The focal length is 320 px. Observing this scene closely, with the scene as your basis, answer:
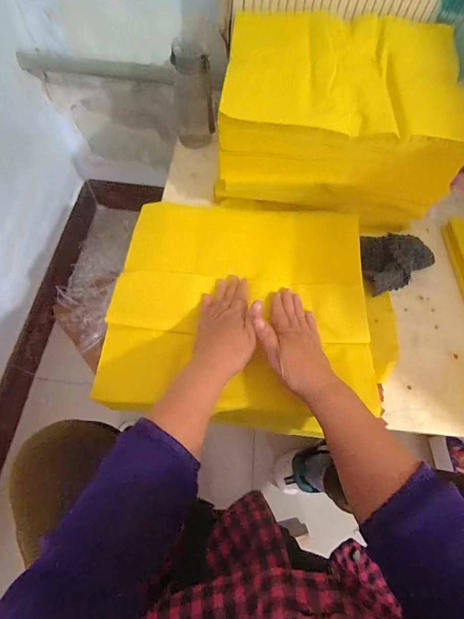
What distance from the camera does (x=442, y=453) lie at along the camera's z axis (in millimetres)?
795

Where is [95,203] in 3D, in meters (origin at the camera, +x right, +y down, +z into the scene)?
(-0.477, -0.371, 1.077)

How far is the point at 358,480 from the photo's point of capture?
1.003 feet

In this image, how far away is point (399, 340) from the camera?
1.707 feet

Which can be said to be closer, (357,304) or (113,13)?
(357,304)

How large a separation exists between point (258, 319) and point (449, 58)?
0.531 meters

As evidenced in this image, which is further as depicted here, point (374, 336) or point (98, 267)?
point (98, 267)

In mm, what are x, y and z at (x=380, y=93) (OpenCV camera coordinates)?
(215, -314, 448)

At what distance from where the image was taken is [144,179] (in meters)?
0.992

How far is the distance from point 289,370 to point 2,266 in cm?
70.8

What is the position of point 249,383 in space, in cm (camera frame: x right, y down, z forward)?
(2.3, 9.6, 41.7)

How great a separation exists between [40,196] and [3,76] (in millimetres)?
262

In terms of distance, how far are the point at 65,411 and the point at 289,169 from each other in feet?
2.795

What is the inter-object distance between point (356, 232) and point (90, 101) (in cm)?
75.8

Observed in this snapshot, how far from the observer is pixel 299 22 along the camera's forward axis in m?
0.514

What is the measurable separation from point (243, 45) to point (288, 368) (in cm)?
50.4

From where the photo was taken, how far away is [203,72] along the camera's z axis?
1.818 feet

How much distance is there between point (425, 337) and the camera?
52.3 centimetres

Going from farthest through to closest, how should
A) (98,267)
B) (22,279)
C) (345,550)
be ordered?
1. (98,267)
2. (22,279)
3. (345,550)

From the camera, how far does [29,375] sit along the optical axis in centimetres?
85.5

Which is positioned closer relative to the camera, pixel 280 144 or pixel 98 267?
pixel 280 144

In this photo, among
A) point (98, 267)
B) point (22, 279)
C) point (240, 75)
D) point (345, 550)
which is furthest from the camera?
point (98, 267)

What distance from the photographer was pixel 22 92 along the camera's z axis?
0.710 meters
